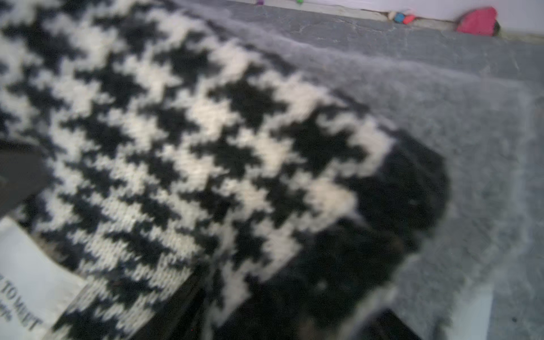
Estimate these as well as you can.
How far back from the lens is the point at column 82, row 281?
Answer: 8.9 centimetres
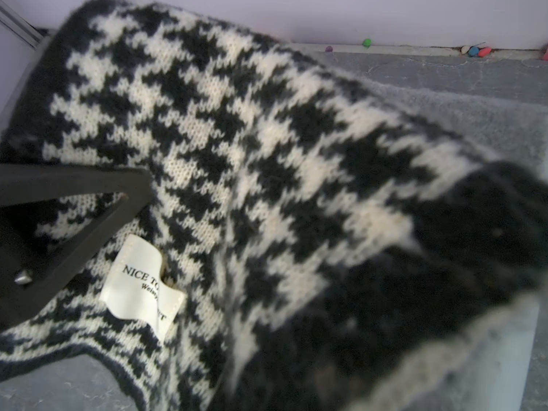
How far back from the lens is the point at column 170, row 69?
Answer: 11.7 centimetres
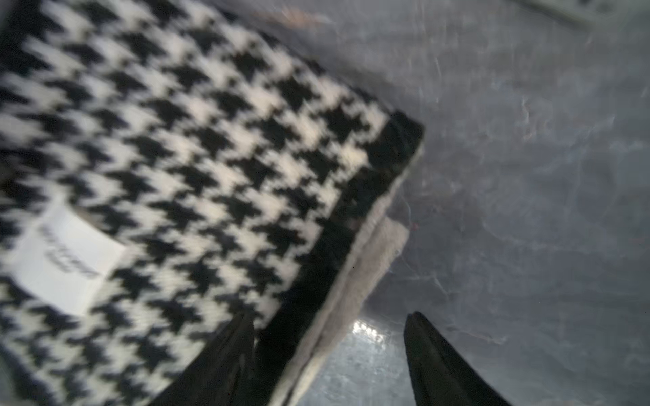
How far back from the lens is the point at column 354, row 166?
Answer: 11.8 centimetres
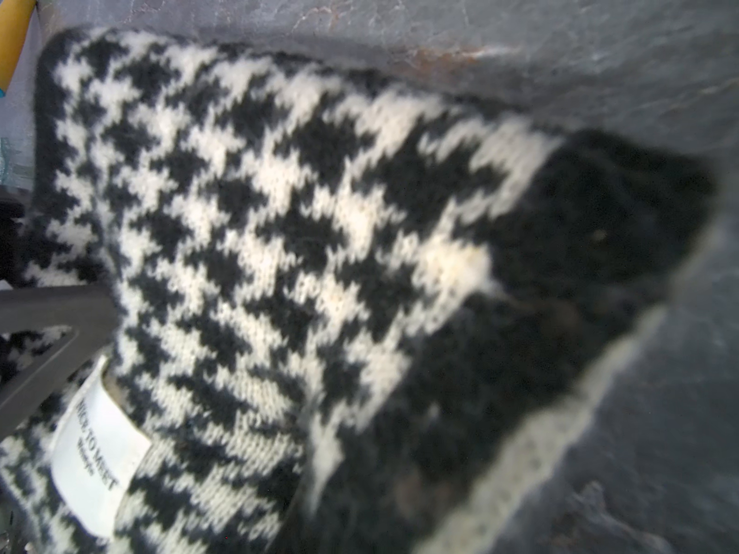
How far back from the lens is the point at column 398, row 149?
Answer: 8.1 centimetres
